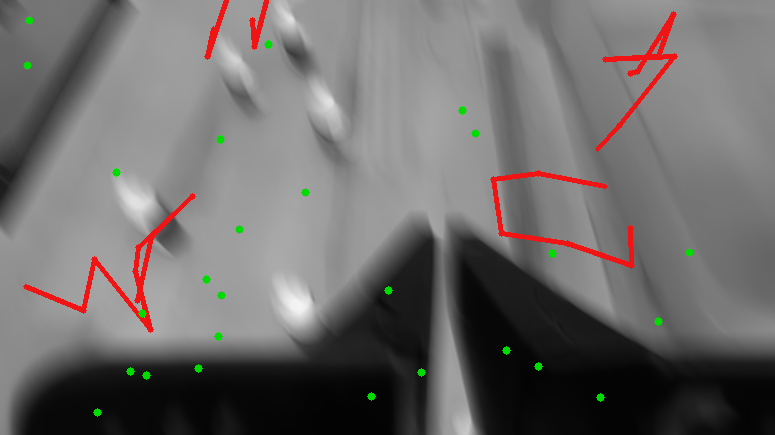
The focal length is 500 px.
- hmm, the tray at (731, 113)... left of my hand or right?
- Going by the photo, right.
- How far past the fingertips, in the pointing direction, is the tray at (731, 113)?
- About 7.8 in along the axis.
